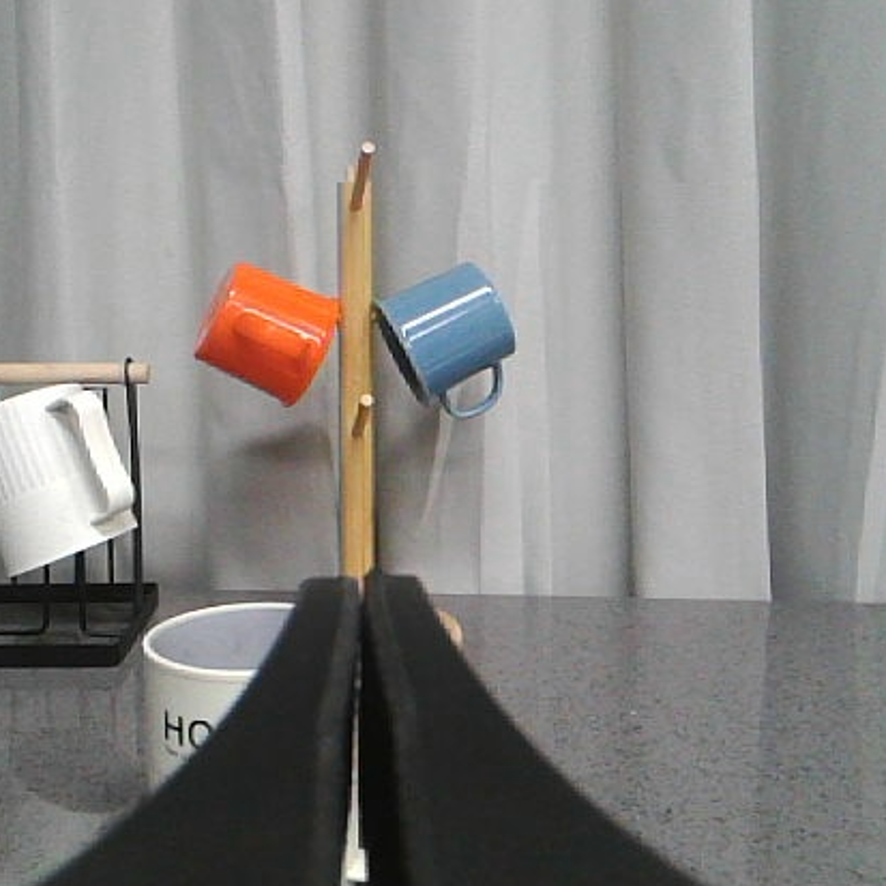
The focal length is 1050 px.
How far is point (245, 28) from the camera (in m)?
0.765
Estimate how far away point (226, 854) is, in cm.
6.4
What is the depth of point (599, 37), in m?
0.751
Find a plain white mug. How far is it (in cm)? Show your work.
Pixel: (52, 488)
Edges: (15, 395), (78, 550)
Size in the image = √((78 − 15)² + (550 − 395)²) = 167 px
Real size ≈ 9.9 cm
Distance from the camera = focal length × real size ÷ size in the image = 1050 × 9.9 ÷ 167 = 62.2 cm
